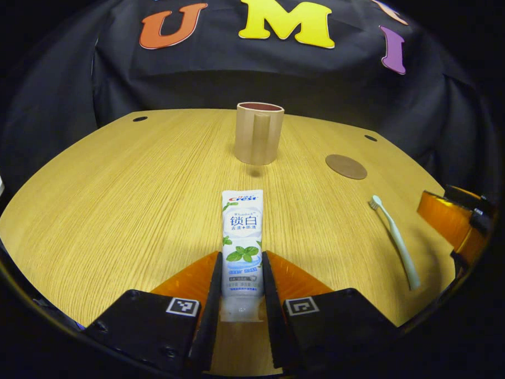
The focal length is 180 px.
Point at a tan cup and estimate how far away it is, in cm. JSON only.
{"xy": [258, 132], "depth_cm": 22.7}
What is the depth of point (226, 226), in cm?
13.7
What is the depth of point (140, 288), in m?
0.101
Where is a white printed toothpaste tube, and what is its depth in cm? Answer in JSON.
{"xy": [241, 240], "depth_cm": 12.9}
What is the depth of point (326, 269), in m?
0.131
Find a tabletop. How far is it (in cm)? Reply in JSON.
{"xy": [129, 201], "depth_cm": 18.1}
